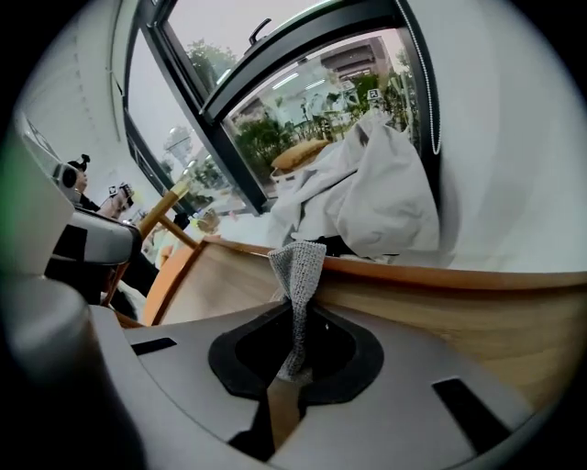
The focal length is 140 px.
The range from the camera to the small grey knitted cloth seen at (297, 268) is 9.9 cm.
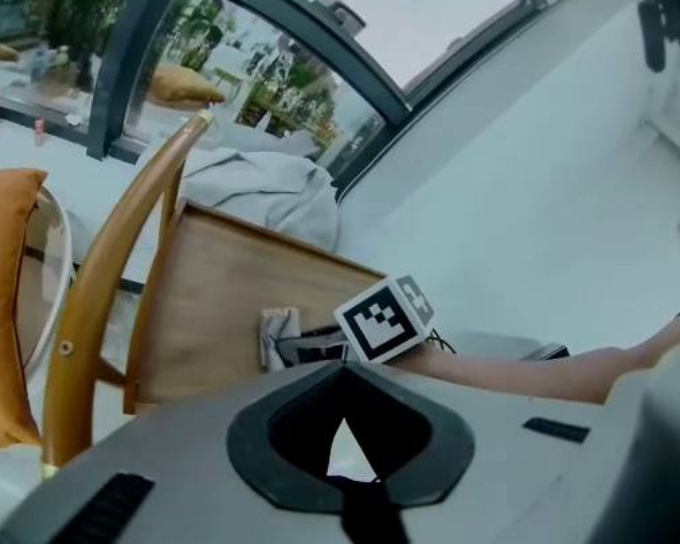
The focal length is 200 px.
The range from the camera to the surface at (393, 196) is 62.1 cm.
